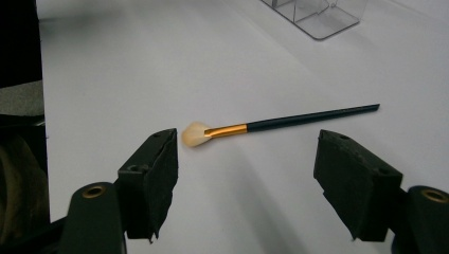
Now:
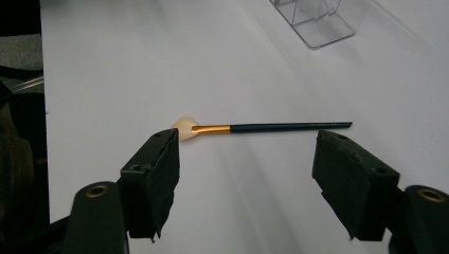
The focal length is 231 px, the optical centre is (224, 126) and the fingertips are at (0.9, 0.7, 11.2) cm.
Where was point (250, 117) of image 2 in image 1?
[266, 113]
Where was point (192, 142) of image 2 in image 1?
[206, 146]
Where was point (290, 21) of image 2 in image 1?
[291, 19]
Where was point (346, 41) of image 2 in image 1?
[352, 30]
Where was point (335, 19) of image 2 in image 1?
[336, 11]
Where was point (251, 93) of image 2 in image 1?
[262, 90]
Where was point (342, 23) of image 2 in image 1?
[344, 14]
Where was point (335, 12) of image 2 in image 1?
[335, 5]
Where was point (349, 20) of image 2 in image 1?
[351, 10]
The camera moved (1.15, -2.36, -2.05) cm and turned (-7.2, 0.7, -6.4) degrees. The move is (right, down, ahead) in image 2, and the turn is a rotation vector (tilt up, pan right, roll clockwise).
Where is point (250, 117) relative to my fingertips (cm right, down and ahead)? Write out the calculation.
Same point in image 1: (266, 113)
Lens distortion: small
With the camera's turn undone = (266, 113) rotated by (7.2, -0.7, 6.4) degrees = (266, 88)
Shift in y = 88 − 117 = -29 px
Pixels from centre = 88 − 126 = -38 px
Depth = (focal length × move down − pixels from centre × move ahead) / shift = (231 × (-2.36) − (-38) × (-2.05)) / (-29) = (-545.16 − 77.9) / (-29) = -623.06 / (-29) = 21.5 cm
Right of the camera = (x − centre x) × depth / focal length = (250 − 224) × 21.5 / 231 = 2.4 cm
Down from the camera = (y − centre y) × depth / focal length = (117 − 126) × 21.5 / 231 = -0.8 cm
Offset = (right, down, depth) − fingertips = (2.4, -0.8, 21.5) − (0.9, 0.7, 11.2) = (1.5, -1.5, 10.3) cm
Would the fingertips close on that exact spot? no
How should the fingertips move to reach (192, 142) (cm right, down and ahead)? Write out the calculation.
Same point in image 1: (206, 146)
Lens distortion: small
With the camera's turn undone = (206, 146) rotated by (7.2, -0.7, 6.4) degrees = (203, 115)
Shift in y = 115 − 142 = -27 px
Pixels from centre = 115 − 126 = -11 px
Depth = (focal length × move down − pixels from centre × move ahead) / shift = (231 × (-2.36) − (-11) × (-2.05)) / (-27) = (-545.16 − 22.55) / (-27) = -567.71 / (-27) = 21.0 cm
Right of the camera = (x − centre x) × depth / focal length = (192 − 224) × 21.0 / 231 = -2.9 cm
Down from the camera = (y − centre y) × depth / focal length = (142 − 126) × 21.0 / 231 = 1.5 cm
Offset = (right, down, depth) − fingertips = (-2.9, 1.5, 21.0) − (0.9, 0.7, 11.2) = (-3.8, 0.8, 9.8) cm
Would the fingertips close on that exact spot? no
